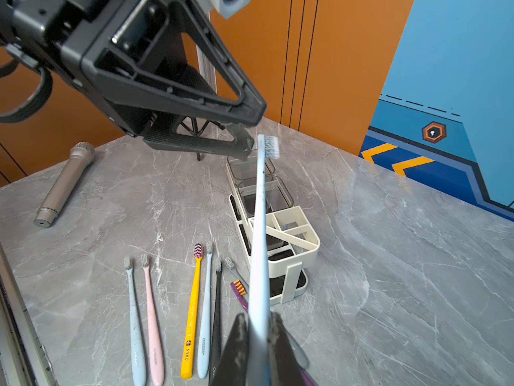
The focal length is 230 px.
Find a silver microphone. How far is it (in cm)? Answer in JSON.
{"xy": [82, 153], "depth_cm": 54.8}
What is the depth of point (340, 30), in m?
0.525
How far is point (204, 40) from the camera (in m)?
0.116
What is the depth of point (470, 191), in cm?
51.3
